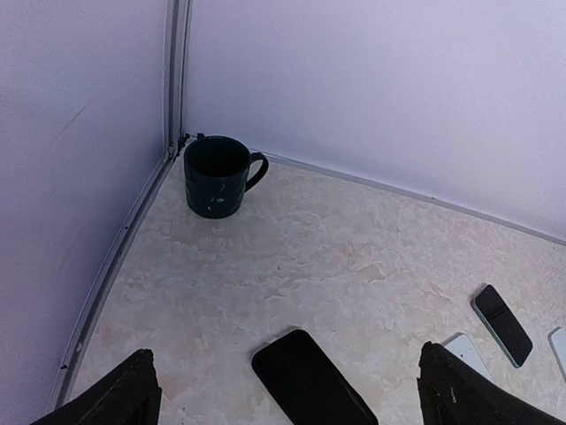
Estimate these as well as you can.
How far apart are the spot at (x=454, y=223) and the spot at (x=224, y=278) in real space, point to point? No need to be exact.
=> About 45 centimetres.
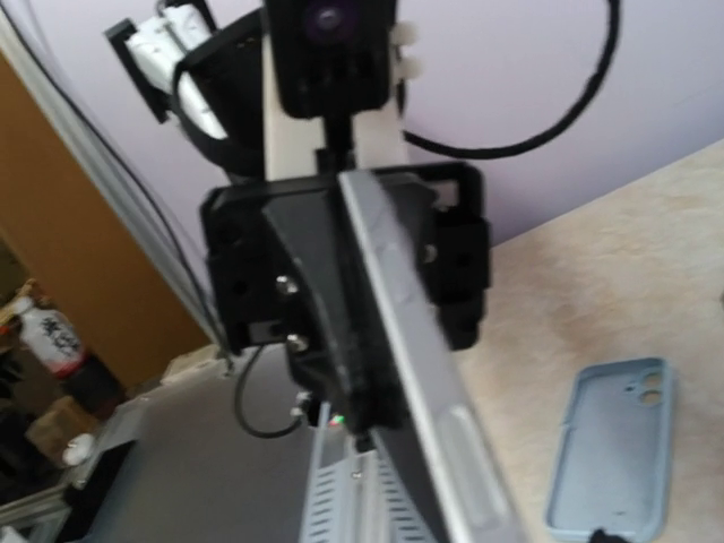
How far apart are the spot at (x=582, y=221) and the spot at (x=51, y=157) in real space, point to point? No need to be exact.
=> About 126 centimetres.
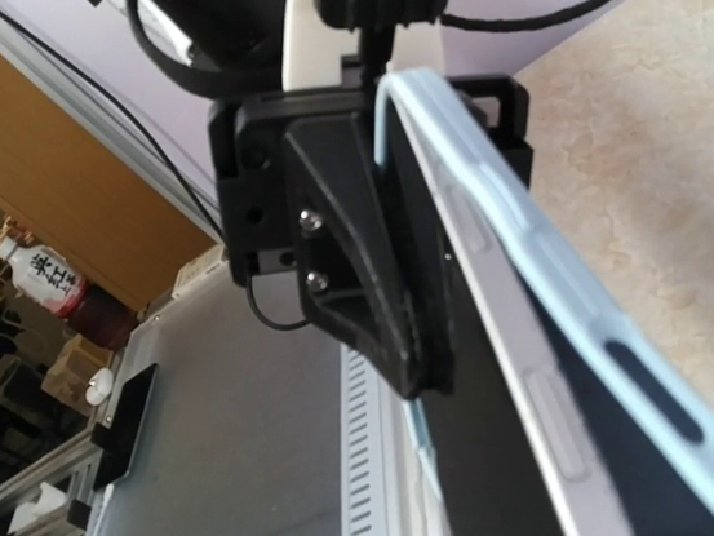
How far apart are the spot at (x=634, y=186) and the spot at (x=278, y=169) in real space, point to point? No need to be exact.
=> About 36 centimetres.
